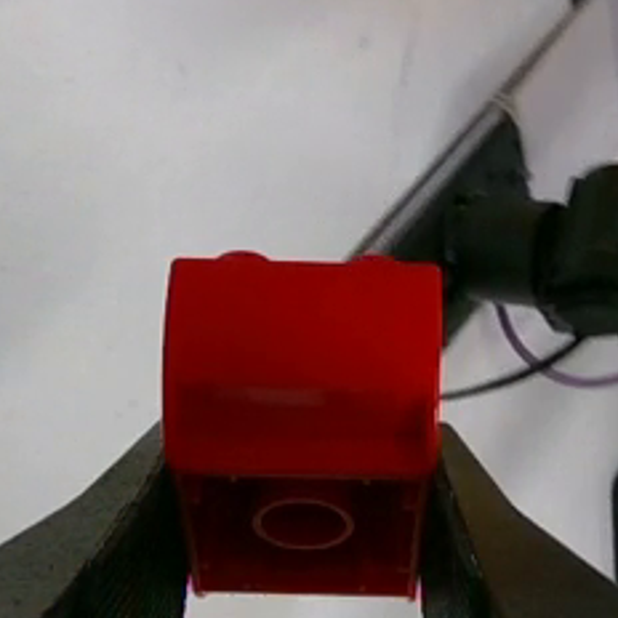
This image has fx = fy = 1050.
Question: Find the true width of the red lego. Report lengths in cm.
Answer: Around 3.1 centimetres.

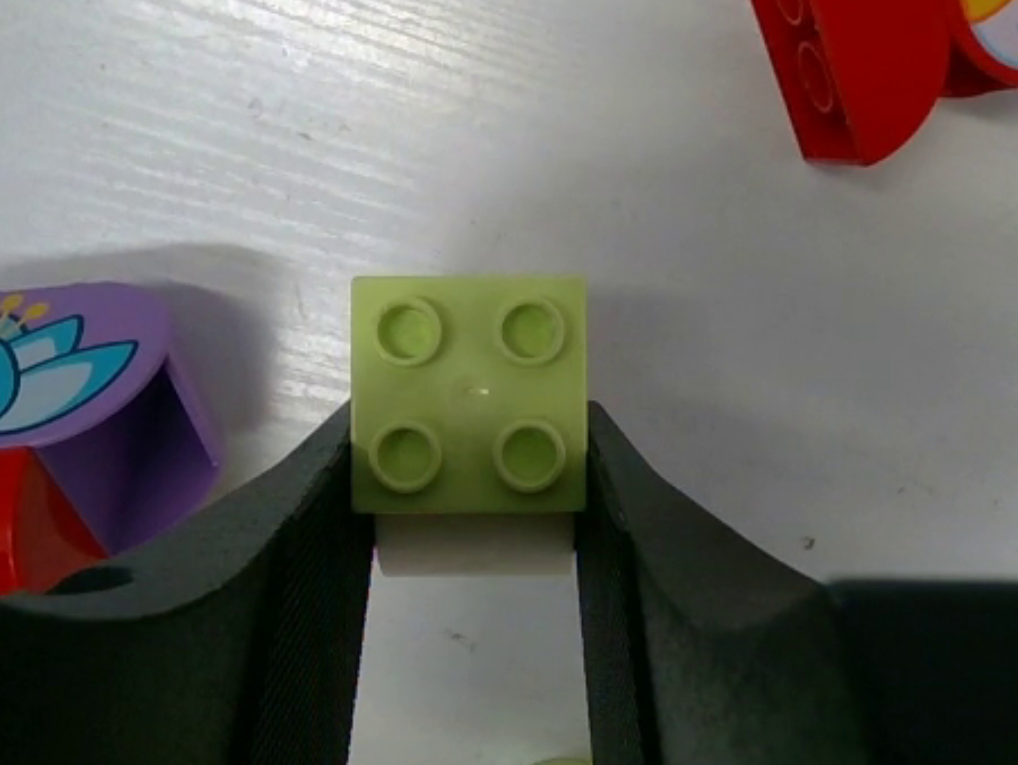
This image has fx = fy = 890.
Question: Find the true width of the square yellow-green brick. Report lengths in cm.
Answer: Around 3.1 centimetres.

